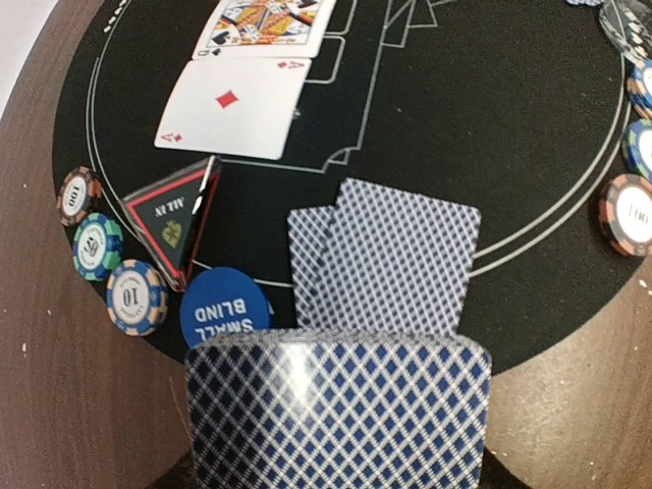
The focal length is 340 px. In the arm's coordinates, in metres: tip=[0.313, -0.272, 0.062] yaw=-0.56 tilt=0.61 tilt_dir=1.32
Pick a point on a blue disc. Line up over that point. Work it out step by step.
Blue disc: at (222, 301)
Where the gripper would land: (338, 432)
Gap right in the image: about -0.064 m
Gap up in the image: about 0.040 m
Image right, in the arm's axes = (cos(yaw), sin(yaw)) = (cos(-0.56), sin(-0.56)) = (0.847, -0.531)
Image up, in the arm's axes = (-sin(yaw), cos(yaw)) = (0.531, 0.847)
Move = gap right * image right + gap up * image up = -0.064 * (0.847, -0.531) + 0.040 * (0.531, 0.847) = (-0.033, 0.068) m
New position = tip + move = (0.313, -0.272) + (-0.033, 0.068) = (0.280, -0.204) m
Length of the move = sqrt((-0.033)^2 + 0.068^2) = 0.076 m
Lined up before the move (within 0.02 m)? 0.076 >= 0.02, so no
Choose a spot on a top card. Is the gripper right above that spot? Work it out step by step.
Top card: at (242, 28)
Where the gripper would land: (338, 432)
Gap right in the image: about -0.070 m
Gap up in the image: about 0.206 m
Image right, in the arm's axes = (cos(yaw), sin(yaw)) = (cos(-0.56), sin(-0.56)) = (0.847, -0.531)
Image up, in the arm's axes = (-sin(yaw), cos(yaw)) = (0.531, 0.847)
Move = gap right * image right + gap up * image up = -0.070 * (0.847, -0.531) + 0.206 * (0.531, 0.847) = (0.050, 0.212) m
New position = tip + move = (0.313, -0.272) + (0.050, 0.212) = (0.363, -0.060) m
Length of the move = sqrt(0.050^2 + 0.212^2) = 0.218 m
Lined up (within 0.02 m)? 0.218 >= 0.02, so no
